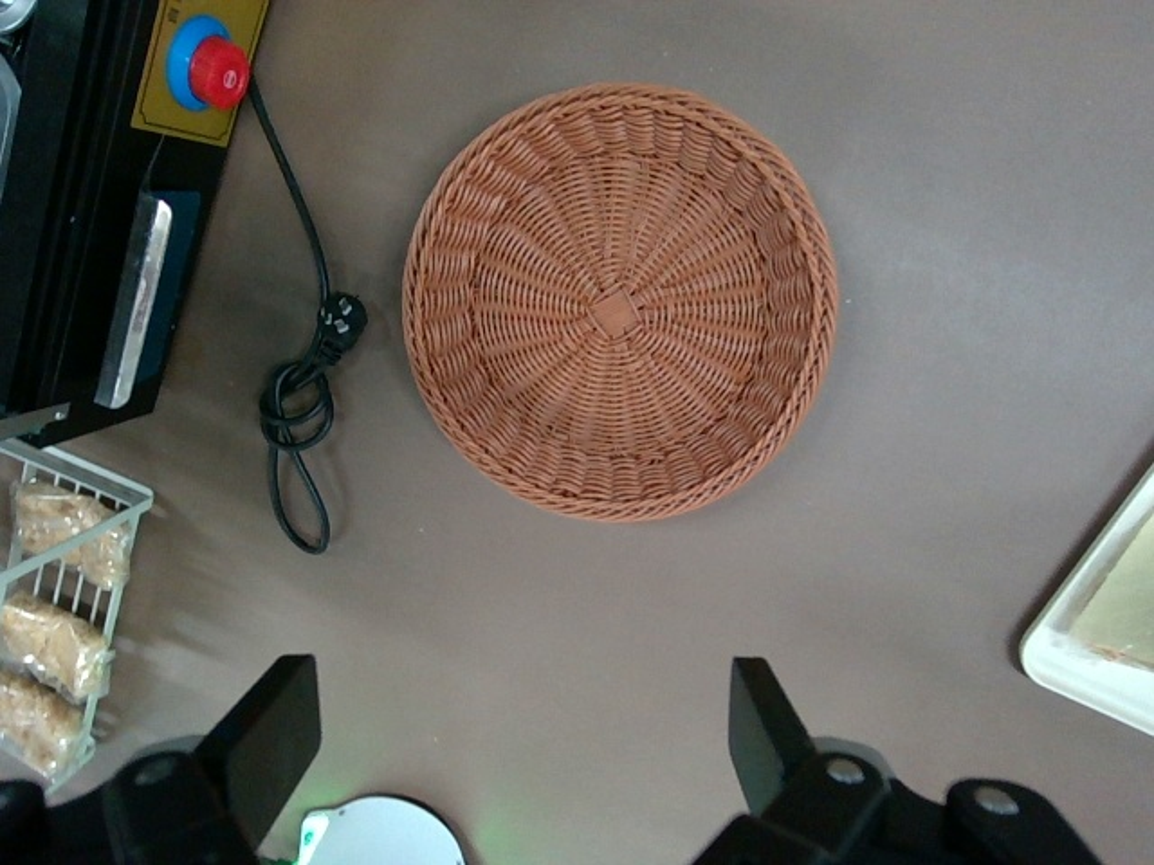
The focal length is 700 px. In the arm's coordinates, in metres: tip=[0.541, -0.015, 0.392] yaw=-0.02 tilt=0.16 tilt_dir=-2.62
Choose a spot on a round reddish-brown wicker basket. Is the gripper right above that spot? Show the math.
Round reddish-brown wicker basket: at (622, 283)
Spot straight below the gripper: (631, 388)
Gap right in the picture ≈ -0.006 m
Gap up in the picture ≈ 0.076 m
Picture right, in the arm's axes = (cos(yaw), sin(yaw)) = (cos(-0.02), sin(-0.02)) = (1.000, -0.020)
Picture up, in the arm's axes = (-sin(yaw), cos(yaw)) = (0.020, 1.000)
Move = gap right × picture right + gap up × picture up = -0.006 × (1.000, -0.020) + 0.076 × (0.020, 1.000) = (-0.004, 0.076) m
New position = tip + move = (0.541, -0.015) + (-0.004, 0.076) = (0.537, 0.061) m
Length of the move = √((-0.004)² + 0.076²) = 0.076 m
Lined up (within 0.02 m)? 0.076 ≥ 0.02, so no
